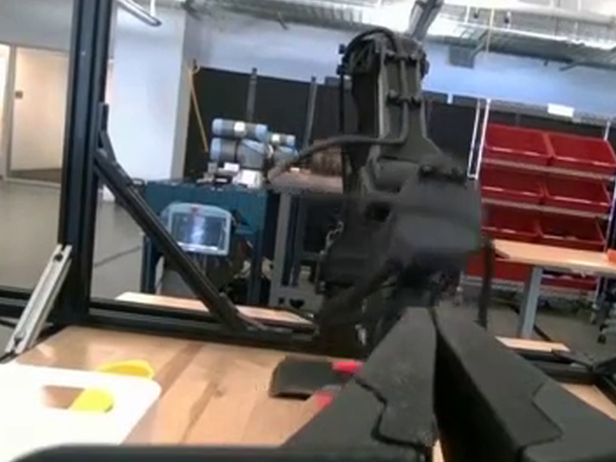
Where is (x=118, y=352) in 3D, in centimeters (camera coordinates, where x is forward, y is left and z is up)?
(69.6, 22.2, -14.4)

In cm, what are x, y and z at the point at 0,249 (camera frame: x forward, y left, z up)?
(347.3, 176.4, -10.6)

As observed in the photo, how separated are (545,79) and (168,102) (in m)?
2.882

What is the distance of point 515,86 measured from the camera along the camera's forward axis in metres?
4.315

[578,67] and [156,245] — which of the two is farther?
[578,67]

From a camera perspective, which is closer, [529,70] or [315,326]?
[315,326]

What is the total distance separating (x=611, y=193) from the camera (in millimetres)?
3398

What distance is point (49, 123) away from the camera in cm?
447.2

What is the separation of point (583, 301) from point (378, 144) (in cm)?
386.2

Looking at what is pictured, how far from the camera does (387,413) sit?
0.208 ft

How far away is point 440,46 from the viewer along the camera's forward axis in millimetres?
4344

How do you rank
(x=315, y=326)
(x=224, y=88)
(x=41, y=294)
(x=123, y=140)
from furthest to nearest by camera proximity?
(x=123, y=140), (x=224, y=88), (x=315, y=326), (x=41, y=294)

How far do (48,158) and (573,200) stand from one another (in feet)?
12.465

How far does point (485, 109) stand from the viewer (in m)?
3.497

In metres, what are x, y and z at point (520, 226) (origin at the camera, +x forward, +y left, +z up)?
(3.468, -1.357, 0.028)

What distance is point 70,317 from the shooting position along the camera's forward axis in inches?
29.89

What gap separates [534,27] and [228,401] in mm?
4119

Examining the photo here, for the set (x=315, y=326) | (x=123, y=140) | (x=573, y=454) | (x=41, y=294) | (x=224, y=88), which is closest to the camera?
(x=573, y=454)

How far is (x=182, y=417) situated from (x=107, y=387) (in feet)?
0.455

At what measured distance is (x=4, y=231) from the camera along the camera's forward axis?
12.424 feet

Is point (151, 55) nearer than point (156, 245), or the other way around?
point (156, 245)

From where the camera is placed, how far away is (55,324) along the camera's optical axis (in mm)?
752

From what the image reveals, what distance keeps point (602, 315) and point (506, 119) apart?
4.819 feet
